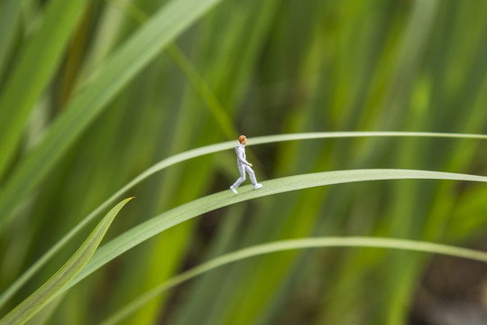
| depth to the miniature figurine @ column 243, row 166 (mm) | 308 |
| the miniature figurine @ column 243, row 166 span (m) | 0.02 |
